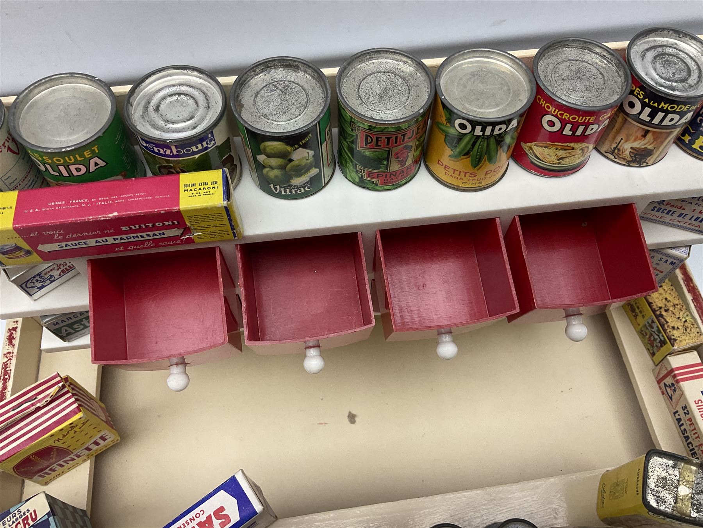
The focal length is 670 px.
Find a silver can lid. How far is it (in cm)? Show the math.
Pixel: (62, 112)
Opposite edges: (10, 125), (114, 98)
Span in pixels = sqrt((114 - 10)^2 + (125 - 98)^2) = 107 px
Actual span: about 2.7 cm
Distance = focal length * actual span / span in pixels = 670 * 2.7 / 107 = 16.9 cm
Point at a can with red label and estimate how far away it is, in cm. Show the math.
Pixel: (570, 105)
Opposite edges: (539, 175), (598, 42)
Span in pixels = sqrt((598 - 539)^2 + (175 - 42)^2) = 145 px
Actual span: about 3.8 cm
Distance = focal length * actual span / span in pixels = 670 * 3.8 / 145 = 17.6 cm
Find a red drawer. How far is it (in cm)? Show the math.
Pixel: (162, 312)
Opposite edges: (91, 312), (231, 310)
Span in pixels = sqrt((231 - 91)^2 + (312 - 310)^2) = 140 px
Actual span: about 4.3 cm
Distance = focal length * actual span / span in pixels = 670 * 4.3 / 140 = 20.6 cm
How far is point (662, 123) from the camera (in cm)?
17.4
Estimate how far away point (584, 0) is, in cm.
19.3
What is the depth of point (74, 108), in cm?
17.2
